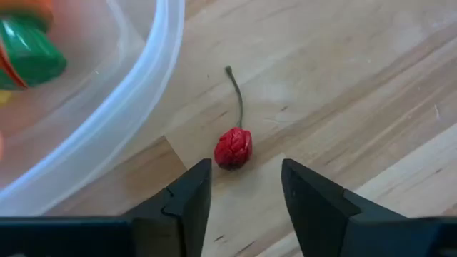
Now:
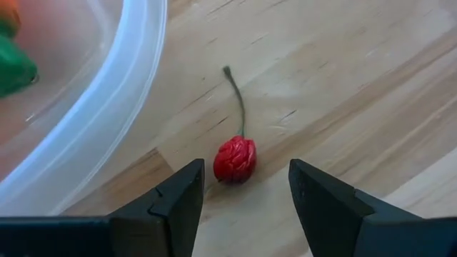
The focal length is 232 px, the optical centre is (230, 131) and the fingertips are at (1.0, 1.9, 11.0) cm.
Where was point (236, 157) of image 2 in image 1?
[235, 145]
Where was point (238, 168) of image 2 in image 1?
[236, 154]
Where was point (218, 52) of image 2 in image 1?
[222, 53]
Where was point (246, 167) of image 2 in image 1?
[243, 153]
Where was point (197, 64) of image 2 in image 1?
[203, 63]
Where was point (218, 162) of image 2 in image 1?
[218, 150]
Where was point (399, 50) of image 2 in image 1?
[379, 57]
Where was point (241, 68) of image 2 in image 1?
[242, 67]
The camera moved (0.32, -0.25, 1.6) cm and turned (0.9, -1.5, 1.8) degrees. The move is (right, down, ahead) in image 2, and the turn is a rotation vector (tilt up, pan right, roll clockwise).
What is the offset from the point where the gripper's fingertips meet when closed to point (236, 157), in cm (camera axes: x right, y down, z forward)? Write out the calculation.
Same point in image 1: (235, 145)
Lens distortion: small
Without the rotation = (235, 145) rotated by (-0.9, 1.5, -1.8) degrees = (242, 148)
Parallax in y = 148 - 157 = -9 px, too small to triangulate
Depth ≈ 10.3 cm
Right of the camera = (x - centre x) × depth / focal length = (236 - 230) × 10.3 / 232 = 0.3 cm
Down from the camera = (y - centre y) × depth / focal length = (157 - 131) × 10.3 / 232 = 1.2 cm
Offset = (right, down, depth) - fingertips = (0.3, 1.2, 10.3) - (1.0, 1.9, 11.0) = (-0.7, -0.7, -0.7) cm
Between the fingers? yes
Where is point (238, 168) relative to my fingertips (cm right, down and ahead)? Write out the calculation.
Same point in image 1: (236, 154)
Lens distortion: small, but the parallax is too slight for a reliable depth
Depth ≈ 10.4 cm
Right of the camera = (x - centre x) × depth / focal length = (238 - 230) × 10.4 / 232 = 0.4 cm
Down from the camera = (y - centre y) × depth / focal length = (168 - 131) × 10.4 / 232 = 1.7 cm
Offset = (right, down, depth) - fingertips = (0.4, 1.7, 10.4) - (1.0, 1.9, 11.0) = (-0.6, -0.2, -0.6) cm
Between the fingers? yes
